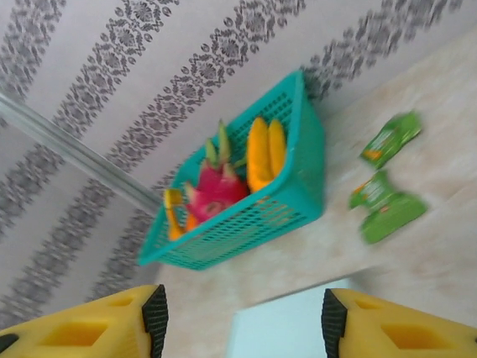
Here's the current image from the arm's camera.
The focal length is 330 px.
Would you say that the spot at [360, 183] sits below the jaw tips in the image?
no

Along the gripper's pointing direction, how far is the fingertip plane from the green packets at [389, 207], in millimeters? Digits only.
228

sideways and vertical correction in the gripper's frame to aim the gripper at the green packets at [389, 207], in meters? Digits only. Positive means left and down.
[-0.15, 0.10]

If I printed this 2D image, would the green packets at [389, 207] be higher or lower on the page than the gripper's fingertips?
higher

